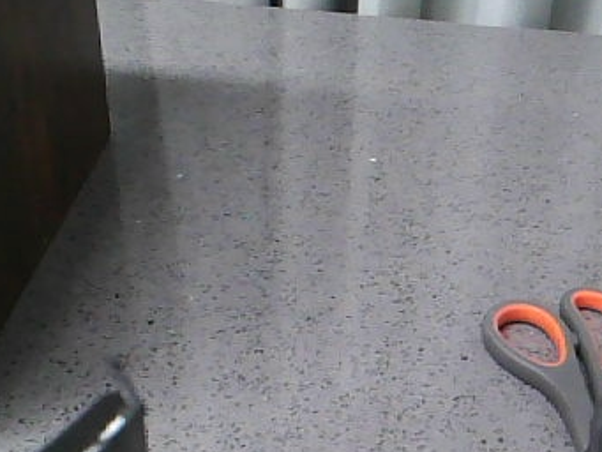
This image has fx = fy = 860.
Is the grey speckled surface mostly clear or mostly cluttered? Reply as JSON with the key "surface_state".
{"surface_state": "mostly clear"}
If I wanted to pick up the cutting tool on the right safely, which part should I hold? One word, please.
Handles
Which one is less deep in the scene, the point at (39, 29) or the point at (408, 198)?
The nearer one is the point at (39, 29).
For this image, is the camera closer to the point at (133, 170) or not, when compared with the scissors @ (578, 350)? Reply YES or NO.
NO
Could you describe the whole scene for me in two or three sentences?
A grey speckled surface fills most of the view, with a pair of grey and orange scissors partly visible at the lower right. A dark brown object stands along the left edge, and pale vertical folds or panels run along the top. A blurry dark shape, probably part of the gripper, pokes in at the lower left.
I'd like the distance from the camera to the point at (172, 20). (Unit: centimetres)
About 71.3 cm.
